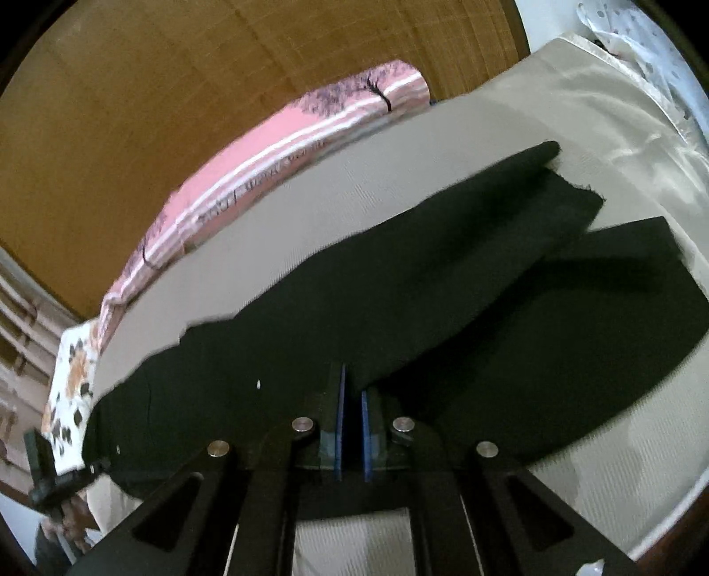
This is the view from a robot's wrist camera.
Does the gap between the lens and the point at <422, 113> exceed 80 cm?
No
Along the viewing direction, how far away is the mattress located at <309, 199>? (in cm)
36.4 cm
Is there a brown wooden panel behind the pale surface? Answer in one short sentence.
Yes, there is a brown wooden panel behind it.
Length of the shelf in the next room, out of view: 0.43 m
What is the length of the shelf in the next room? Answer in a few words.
0.43 m
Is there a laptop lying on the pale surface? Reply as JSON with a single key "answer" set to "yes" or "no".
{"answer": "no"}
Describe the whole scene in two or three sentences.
A dark garment is spread out on a pale, padded-looking surface, with a gripper's two dark fingers reaching in from the bottom of the view. A folded pink and white cloth with tree designs lies along the far edge, in front of a brown wooden panel. A floral patterned fabric is visible at the left.
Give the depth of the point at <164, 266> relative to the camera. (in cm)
51.2 cm
